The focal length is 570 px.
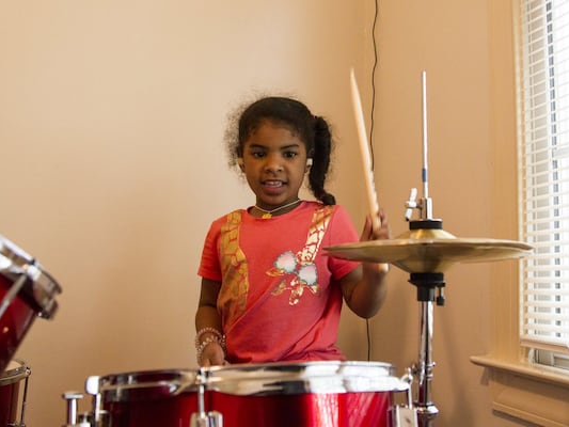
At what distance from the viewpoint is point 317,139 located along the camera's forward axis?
3.93 feet

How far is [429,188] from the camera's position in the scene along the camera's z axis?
1.30 metres

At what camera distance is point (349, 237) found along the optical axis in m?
1.11

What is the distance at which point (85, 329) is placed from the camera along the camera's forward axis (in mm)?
1266

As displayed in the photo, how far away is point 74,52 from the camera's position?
1292 millimetres

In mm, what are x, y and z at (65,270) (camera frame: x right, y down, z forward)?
(-481, 125, 1255)

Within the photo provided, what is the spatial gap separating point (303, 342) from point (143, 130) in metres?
0.65

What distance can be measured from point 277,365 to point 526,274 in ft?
2.03

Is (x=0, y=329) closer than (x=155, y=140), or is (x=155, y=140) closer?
(x=0, y=329)

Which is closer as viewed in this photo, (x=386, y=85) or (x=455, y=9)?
(x=455, y=9)

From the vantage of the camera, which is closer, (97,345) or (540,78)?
(540,78)

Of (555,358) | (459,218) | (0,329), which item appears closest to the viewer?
(0,329)

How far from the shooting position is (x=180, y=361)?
1.35 m

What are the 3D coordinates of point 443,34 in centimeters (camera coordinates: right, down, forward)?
(36, -40, 129)

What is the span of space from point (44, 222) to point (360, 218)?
0.80 meters

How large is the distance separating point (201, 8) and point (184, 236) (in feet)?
1.88

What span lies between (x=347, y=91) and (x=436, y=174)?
0.45 m

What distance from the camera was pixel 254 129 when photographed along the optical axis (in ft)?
3.71

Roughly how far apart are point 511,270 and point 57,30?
3.56 feet

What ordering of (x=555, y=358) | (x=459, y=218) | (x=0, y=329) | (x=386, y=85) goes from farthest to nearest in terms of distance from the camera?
1. (x=386, y=85)
2. (x=459, y=218)
3. (x=555, y=358)
4. (x=0, y=329)

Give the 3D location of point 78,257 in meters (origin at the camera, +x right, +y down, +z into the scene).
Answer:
(-0.46, 0.10, 1.27)

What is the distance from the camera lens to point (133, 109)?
4.41 feet

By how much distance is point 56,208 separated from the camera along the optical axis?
4.13ft
